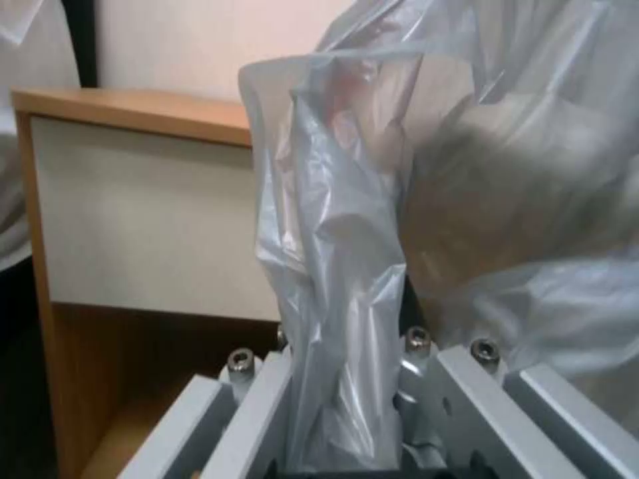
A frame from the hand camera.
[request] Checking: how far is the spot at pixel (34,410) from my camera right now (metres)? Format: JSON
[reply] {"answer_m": 0.530}
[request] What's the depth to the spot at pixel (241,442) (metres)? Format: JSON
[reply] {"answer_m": 0.071}
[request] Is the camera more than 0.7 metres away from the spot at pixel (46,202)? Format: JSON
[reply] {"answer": false}
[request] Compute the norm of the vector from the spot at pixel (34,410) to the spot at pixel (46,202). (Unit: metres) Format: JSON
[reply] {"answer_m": 0.372}
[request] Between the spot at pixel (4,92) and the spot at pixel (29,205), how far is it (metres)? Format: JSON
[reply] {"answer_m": 0.131}
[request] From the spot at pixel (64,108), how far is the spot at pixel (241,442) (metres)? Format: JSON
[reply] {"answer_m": 0.338}
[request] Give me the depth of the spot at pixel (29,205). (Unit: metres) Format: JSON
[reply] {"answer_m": 0.324}
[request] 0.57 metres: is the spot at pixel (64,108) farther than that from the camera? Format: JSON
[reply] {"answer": false}
